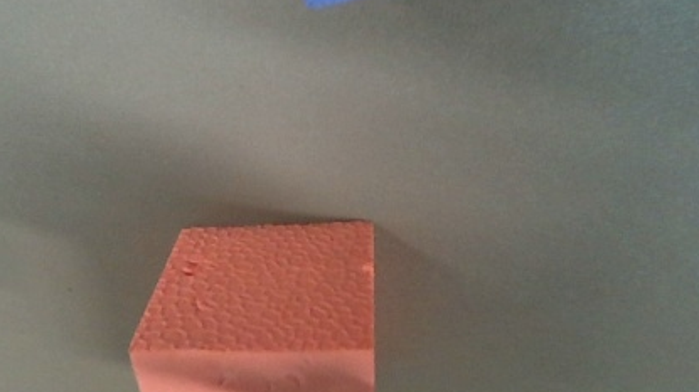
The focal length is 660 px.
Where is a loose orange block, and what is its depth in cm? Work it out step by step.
Location: (265, 364)
Edge pixels: (133, 371), (374, 369)
Size in pixels = sqrt((374 - 133)^2 + (371 - 369)^2) = 241 px
True size ≈ 5.9 cm
Distance = focal length * true size / size in pixels = 660 * 5.9 / 241 = 16.2 cm
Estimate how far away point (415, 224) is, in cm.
20.0
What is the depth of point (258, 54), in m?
0.177
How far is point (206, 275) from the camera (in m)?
0.185
